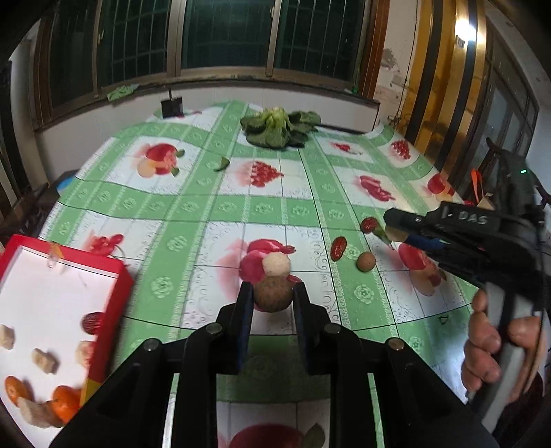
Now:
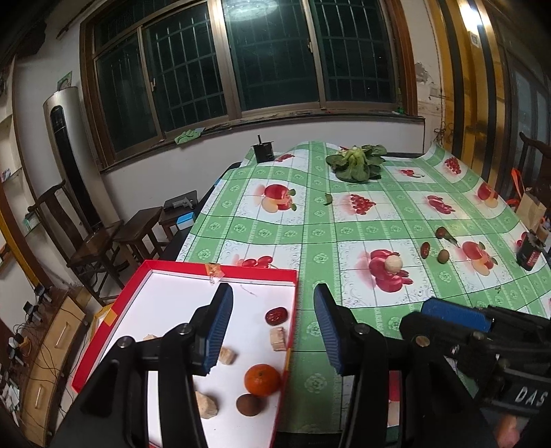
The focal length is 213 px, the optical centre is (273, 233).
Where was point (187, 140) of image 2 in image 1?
[119, 97]
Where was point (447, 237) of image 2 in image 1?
[377, 233]
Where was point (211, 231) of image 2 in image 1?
[78, 199]
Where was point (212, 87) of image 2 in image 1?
[159, 42]
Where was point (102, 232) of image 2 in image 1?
[29, 196]
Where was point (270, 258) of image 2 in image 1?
[121, 238]
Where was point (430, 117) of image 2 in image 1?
[386, 103]
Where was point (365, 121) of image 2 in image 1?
[312, 94]
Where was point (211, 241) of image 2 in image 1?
[73, 212]
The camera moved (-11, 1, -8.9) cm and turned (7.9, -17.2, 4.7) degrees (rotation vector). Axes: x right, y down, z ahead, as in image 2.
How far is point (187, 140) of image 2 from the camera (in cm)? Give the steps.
Same point in image 1: (119, 97)
Lens distortion: too large to triangulate
Depth by eye ≈ 129.1 cm
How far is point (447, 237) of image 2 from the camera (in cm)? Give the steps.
Same point in image 1: (377, 233)
Lens distortion: too large to triangulate
Depth by eye ≈ 30.0 cm
